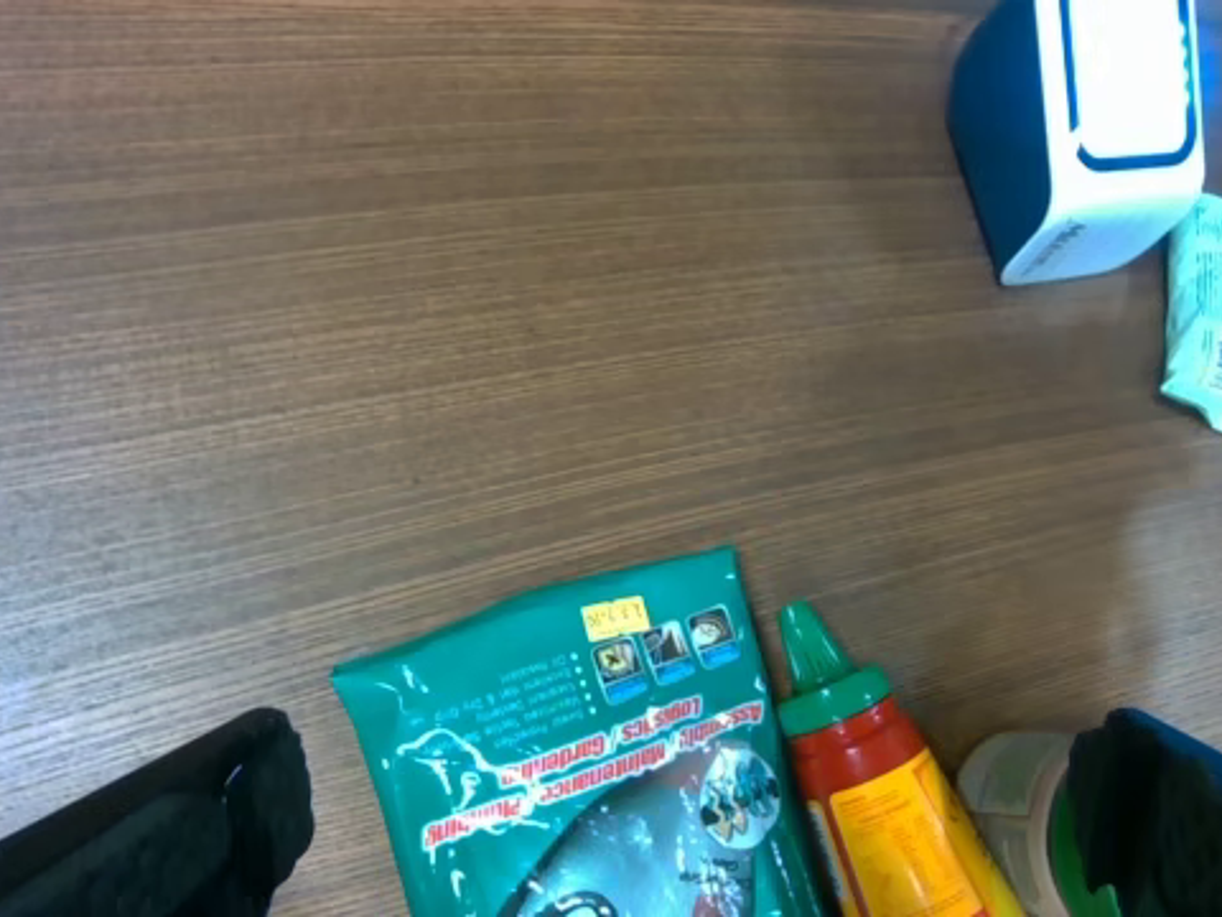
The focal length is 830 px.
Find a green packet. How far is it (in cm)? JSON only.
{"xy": [566, 729], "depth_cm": 26.6}
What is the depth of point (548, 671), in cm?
26.9
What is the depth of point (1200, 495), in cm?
39.5
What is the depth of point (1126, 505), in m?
0.380
